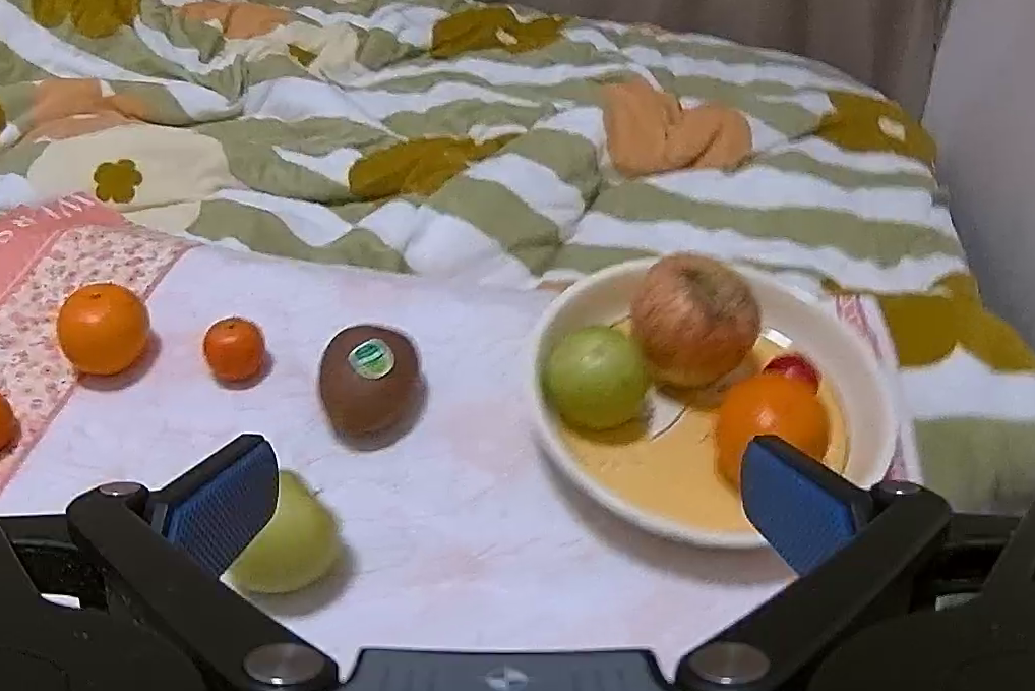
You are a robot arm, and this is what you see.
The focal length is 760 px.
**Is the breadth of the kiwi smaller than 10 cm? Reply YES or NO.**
YES

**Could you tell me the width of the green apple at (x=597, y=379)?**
Approximately 5.1 cm

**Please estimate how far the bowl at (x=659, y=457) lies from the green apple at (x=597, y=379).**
Approximately 5.5 cm

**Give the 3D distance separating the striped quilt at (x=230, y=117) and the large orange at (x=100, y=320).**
Approximately 74.6 cm

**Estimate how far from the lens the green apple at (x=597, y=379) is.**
Approximately 36.2 cm

